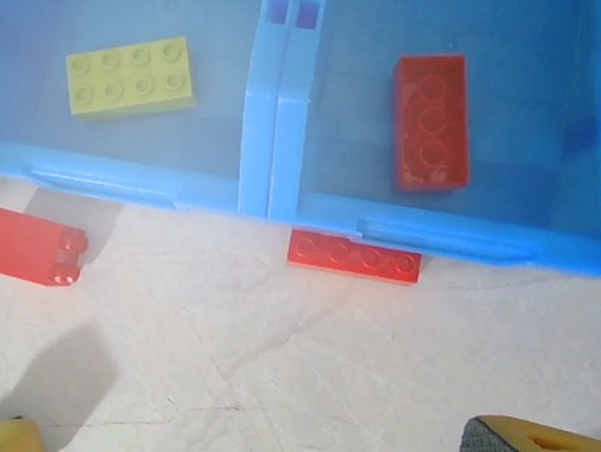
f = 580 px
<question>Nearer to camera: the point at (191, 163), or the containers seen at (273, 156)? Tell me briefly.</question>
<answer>The containers seen at (273, 156), I think.</answer>
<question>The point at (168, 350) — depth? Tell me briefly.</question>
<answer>The depth is 29.9 centimeters.</answer>
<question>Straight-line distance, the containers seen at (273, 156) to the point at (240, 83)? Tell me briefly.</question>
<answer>Best guess: 10.5 centimeters.</answer>
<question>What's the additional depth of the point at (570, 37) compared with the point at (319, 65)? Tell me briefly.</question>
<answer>I'd say 9.4 centimeters.</answer>
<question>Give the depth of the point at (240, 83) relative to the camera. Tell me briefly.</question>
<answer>Close to 31.2 centimeters.</answer>
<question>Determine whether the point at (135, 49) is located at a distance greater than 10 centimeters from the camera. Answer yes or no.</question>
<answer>yes</answer>
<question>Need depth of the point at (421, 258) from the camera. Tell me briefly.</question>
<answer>Estimated at 28.6 centimeters.</answer>
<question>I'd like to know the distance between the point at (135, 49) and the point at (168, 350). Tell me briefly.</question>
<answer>That's roughly 15.6 centimeters.</answer>
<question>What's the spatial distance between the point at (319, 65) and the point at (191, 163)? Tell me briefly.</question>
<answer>The distance is about 10.9 centimeters.</answer>
